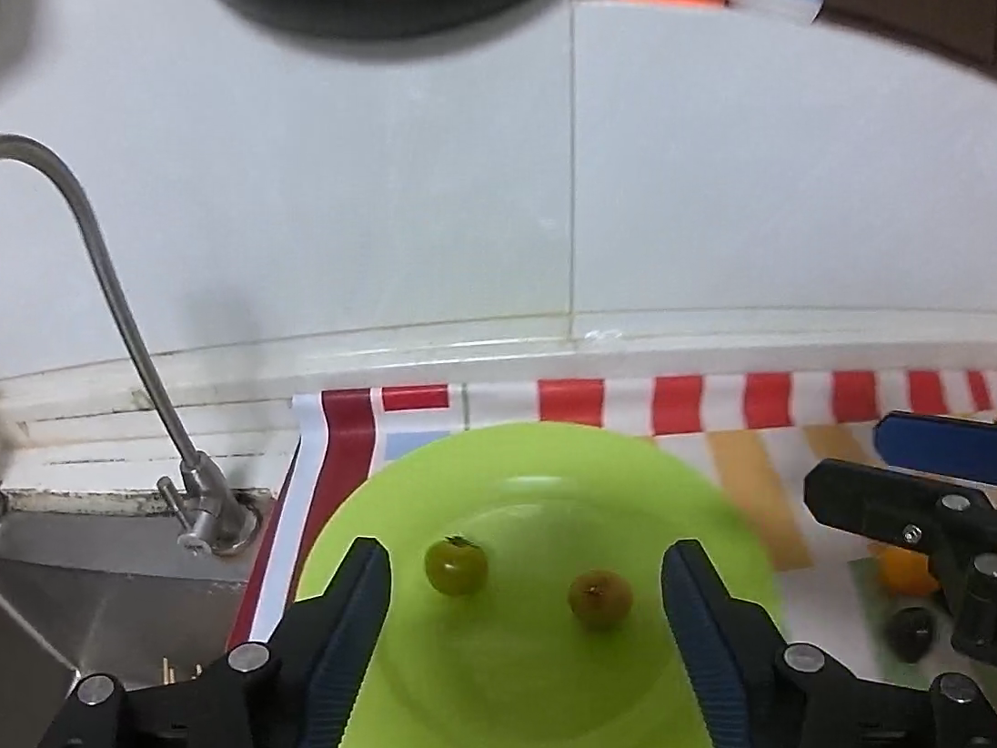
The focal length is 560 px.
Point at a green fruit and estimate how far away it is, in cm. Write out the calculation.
Pixel: (453, 562)
Edges: (425, 566), (488, 566)
Apparent size = 488 - 425 = 63 px
Real size ≈ 2.8 cm
Depth = focal length × real size / apparent size = 560 × 2.8 / 63 = 24.9 cm
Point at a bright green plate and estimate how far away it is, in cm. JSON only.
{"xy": [498, 719], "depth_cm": 20.2}
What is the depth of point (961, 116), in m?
0.245
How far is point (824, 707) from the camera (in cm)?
6.2
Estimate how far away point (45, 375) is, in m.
0.324
